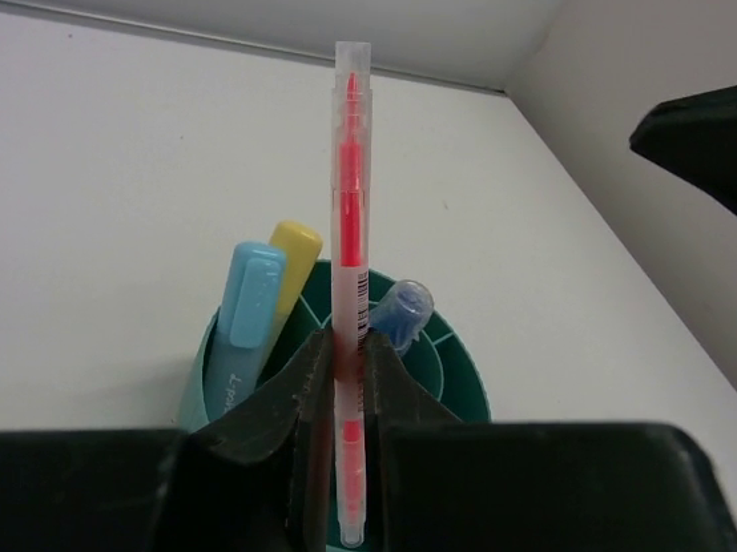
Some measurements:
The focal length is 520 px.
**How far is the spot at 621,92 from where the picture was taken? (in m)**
It's roughly 0.72 m from the lens.

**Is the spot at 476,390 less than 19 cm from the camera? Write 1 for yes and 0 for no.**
0

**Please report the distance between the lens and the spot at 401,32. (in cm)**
The depth is 69 cm.

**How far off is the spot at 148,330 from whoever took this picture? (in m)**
It's 0.31 m away.

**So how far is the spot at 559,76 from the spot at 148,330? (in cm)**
approx 72 cm

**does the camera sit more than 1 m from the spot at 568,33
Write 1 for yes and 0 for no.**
0

